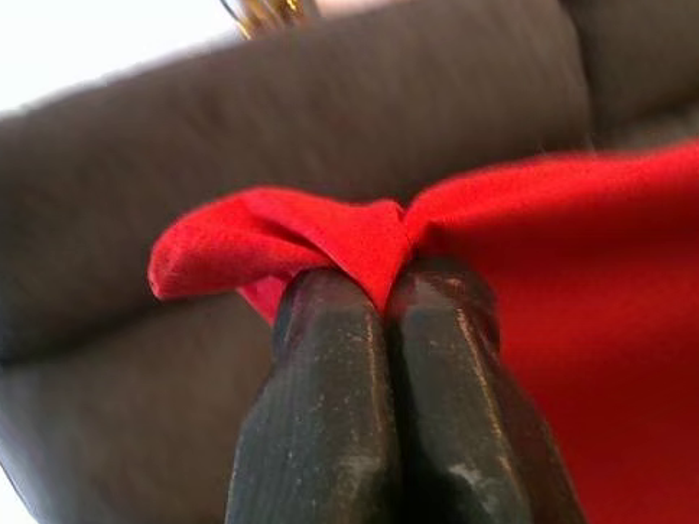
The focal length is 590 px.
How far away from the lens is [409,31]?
53.7 cm

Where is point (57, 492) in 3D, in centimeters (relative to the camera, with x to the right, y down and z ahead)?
(-25.8, 20.4, 51.3)

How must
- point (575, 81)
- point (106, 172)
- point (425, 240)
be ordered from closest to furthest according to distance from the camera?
point (425, 240) → point (106, 172) → point (575, 81)

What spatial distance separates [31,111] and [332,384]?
20.16 inches

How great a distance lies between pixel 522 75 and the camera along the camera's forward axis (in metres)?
0.574

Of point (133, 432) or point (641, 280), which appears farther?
point (133, 432)

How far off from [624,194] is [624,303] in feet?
0.073

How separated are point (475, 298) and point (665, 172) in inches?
1.42

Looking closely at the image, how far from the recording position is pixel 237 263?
0.088m

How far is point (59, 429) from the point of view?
1.647 feet

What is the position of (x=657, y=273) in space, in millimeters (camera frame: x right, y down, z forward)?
(51, 2, 98)

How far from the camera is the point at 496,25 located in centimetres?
56.3

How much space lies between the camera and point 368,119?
52.6cm

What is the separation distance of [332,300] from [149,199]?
450mm

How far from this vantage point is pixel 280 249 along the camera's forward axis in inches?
3.36

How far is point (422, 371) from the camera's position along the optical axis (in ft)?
0.207

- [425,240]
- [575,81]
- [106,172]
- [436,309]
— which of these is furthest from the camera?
[575,81]

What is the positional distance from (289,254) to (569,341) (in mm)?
52

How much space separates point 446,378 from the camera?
62mm

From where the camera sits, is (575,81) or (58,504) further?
(575,81)

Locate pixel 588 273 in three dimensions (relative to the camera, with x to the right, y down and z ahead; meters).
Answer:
(0.039, 0.002, 0.098)

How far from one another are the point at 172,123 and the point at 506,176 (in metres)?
0.439

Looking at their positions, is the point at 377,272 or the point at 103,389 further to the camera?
the point at 103,389
